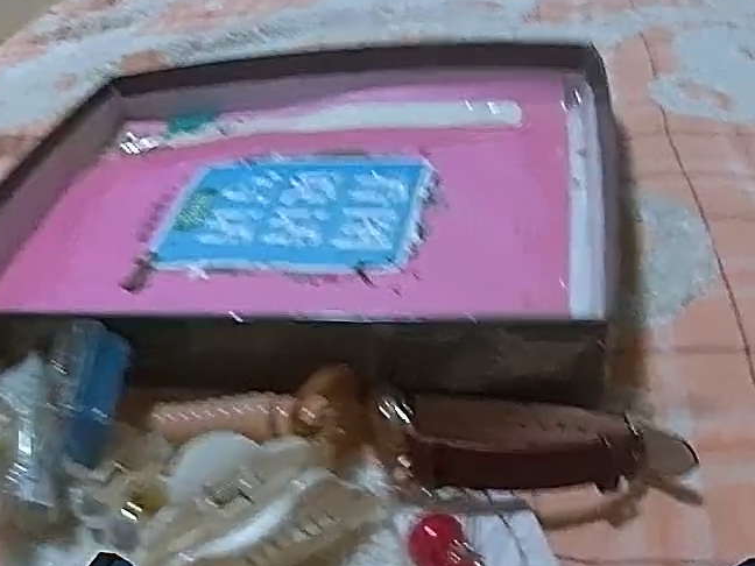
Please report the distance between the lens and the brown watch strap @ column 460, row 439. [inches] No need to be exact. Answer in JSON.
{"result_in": 8}
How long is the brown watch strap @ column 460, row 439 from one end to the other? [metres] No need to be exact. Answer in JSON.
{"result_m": 0.07}
